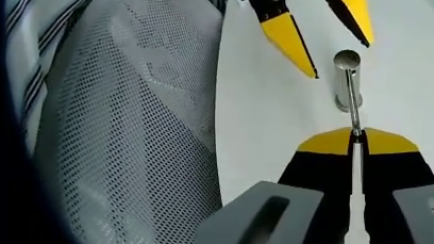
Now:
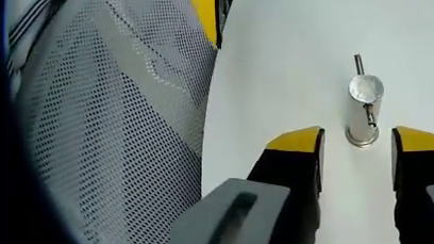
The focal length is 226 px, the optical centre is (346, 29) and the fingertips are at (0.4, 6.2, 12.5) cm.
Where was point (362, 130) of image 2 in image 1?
[346, 97]
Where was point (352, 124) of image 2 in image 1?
[339, 92]
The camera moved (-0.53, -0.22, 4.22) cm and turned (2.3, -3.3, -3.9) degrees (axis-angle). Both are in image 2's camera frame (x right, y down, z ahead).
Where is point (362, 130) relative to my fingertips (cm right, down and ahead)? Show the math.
In image 1: (346, 97)
Lens distortion: too large to triangulate
Estimated depth ≈ 14.0 cm
Right of the camera ≈ 1.1 cm
Down from the camera ≈ 6.7 cm
From the fingertips = (right, down, depth) − fingertips = (1.1, 6.7, 14.0) − (0.4, 6.2, 12.5) = (0.7, 0.5, 1.5) cm
If I closed now, would that point be between the fingertips? maybe
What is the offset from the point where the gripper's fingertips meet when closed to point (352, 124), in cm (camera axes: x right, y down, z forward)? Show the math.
In image 1: (339, 92)
Lens distortion: too large to triangulate
Estimated depth ≈ 14.2 cm
Right of the camera ≈ 0.4 cm
Down from the camera ≈ 6.3 cm
From the fingertips = (right, down, depth) − fingertips = (0.4, 6.3, 14.2) − (0.4, 6.2, 12.5) = (0.0, 0.1, 1.7) cm
If I closed now, would that point be between the fingertips? no
